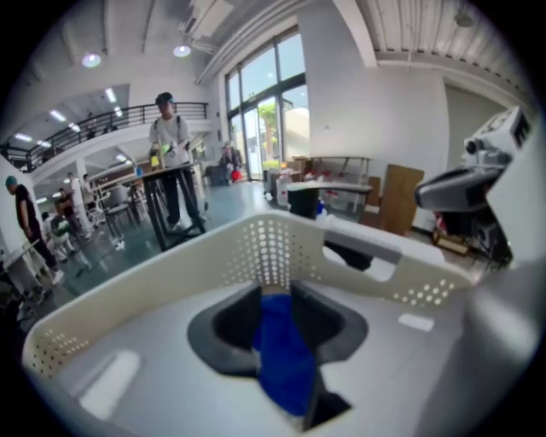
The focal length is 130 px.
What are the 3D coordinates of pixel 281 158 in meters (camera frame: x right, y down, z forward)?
(0.176, -1.566, 3.067)

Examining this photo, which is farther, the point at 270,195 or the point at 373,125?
the point at 270,195

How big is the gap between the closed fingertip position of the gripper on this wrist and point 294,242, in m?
0.053

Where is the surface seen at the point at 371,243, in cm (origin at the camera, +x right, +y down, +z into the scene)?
(8.5, 2.1, 9.6)

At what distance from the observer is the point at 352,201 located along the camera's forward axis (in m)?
2.005

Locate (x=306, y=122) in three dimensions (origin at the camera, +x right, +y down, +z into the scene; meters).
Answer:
(0.715, -2.151, 2.390)

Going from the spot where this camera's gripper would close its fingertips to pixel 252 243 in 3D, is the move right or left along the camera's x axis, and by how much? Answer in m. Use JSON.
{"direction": "left", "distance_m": 0.037}

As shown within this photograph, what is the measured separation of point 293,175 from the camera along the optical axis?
6.815 feet

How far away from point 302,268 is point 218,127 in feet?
18.698

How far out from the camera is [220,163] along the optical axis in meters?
4.458

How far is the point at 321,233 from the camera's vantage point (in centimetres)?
12.7

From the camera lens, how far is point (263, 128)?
321.5 cm

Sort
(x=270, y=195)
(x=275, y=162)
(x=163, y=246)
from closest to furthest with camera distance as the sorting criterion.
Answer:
(x=163, y=246)
(x=270, y=195)
(x=275, y=162)

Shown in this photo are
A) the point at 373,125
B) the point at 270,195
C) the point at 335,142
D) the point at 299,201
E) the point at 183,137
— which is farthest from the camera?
the point at 270,195

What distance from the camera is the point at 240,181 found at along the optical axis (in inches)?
176.16

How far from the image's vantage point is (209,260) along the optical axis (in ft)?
0.427

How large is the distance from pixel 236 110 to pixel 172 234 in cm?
453.6

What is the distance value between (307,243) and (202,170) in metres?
6.165

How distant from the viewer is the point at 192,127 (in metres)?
3.856

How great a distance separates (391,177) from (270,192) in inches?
82.66

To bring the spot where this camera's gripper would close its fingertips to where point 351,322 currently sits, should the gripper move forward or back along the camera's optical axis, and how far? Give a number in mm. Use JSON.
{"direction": "back", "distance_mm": 61}

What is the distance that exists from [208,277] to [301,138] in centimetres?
322.9

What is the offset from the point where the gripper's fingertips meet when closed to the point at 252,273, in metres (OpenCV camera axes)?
(-0.041, 0.026, 0.072)

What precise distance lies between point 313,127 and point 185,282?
110.74 inches

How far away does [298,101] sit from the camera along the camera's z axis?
2298mm

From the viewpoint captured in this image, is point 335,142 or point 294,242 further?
point 335,142

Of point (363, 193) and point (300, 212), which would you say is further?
point (300, 212)
